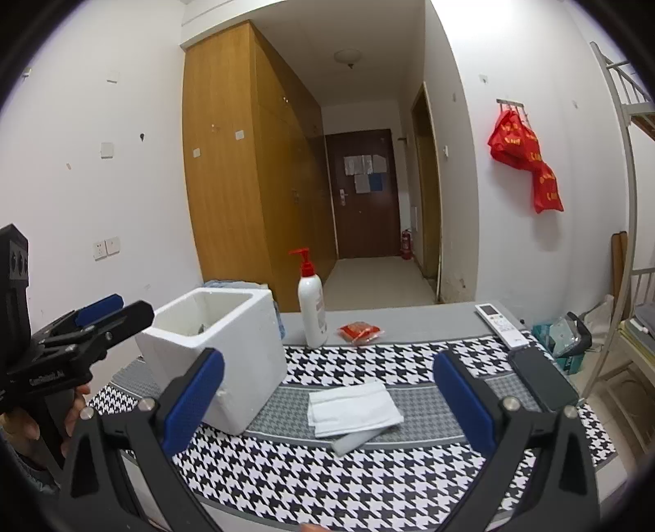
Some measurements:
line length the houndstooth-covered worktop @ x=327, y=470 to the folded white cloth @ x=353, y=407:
0.11 m
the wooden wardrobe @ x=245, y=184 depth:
1.44 m
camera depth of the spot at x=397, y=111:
3.19 m
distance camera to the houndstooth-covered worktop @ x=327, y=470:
0.23 m
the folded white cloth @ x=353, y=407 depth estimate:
0.33 m
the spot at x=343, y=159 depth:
3.61 m
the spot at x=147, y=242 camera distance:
1.18 m
